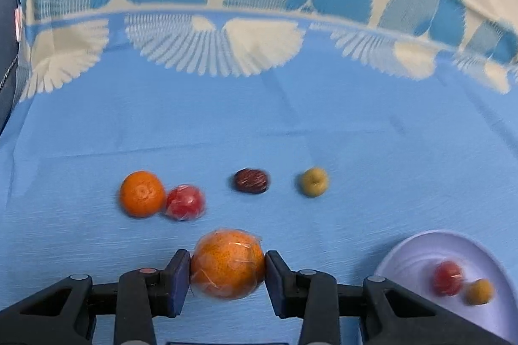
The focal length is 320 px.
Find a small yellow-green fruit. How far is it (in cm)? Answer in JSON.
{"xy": [314, 180], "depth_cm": 28.4}
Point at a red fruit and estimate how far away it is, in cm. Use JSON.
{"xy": [185, 203], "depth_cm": 24.5}
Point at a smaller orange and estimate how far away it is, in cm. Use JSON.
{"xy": [141, 193], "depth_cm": 24.3}
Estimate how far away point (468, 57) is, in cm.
53.2
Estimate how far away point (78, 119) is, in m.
0.322
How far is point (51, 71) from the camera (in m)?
0.375
